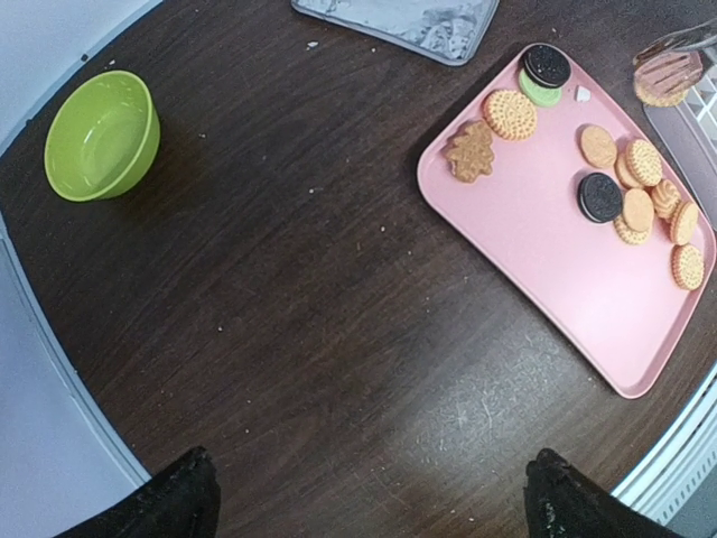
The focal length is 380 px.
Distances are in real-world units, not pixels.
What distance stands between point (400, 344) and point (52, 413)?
0.339 metres

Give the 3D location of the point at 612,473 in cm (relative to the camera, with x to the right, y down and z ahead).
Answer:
(24.8, 19.5, 29.4)

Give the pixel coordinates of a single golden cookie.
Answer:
(661, 100)

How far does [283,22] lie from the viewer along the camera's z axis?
29.3cm

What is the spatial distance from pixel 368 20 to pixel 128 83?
220mm

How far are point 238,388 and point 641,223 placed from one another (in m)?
0.383

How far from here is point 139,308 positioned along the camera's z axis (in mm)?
279

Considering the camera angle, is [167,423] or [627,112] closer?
[167,423]

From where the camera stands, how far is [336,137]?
0.955 feet

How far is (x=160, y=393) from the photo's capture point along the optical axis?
0.910 feet

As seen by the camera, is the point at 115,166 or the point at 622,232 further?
the point at 622,232

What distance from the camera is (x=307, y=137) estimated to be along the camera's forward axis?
29.0 cm

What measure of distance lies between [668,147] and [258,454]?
1.673 feet

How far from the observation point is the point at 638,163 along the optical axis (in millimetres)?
282

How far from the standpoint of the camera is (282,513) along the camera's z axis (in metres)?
0.279

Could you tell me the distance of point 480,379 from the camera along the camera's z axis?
0.290 metres

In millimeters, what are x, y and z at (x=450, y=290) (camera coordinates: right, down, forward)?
(65, 8, 291)
